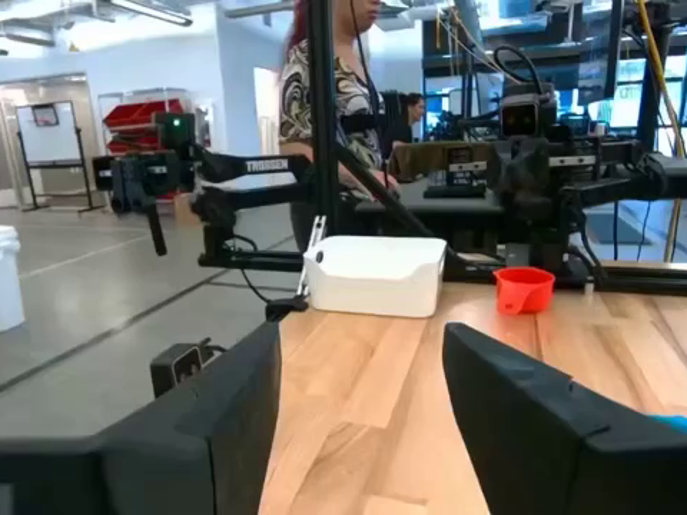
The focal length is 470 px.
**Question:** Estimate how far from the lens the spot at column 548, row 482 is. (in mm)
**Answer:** 69 millimetres

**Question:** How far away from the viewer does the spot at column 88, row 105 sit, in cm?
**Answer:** 546.2 centimetres

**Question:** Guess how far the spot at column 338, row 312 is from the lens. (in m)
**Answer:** 0.664 metres

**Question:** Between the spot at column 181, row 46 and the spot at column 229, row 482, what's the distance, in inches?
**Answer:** 242.8 inches

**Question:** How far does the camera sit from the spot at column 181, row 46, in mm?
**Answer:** 5370 millimetres

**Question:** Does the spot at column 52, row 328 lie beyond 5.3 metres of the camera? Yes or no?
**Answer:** no

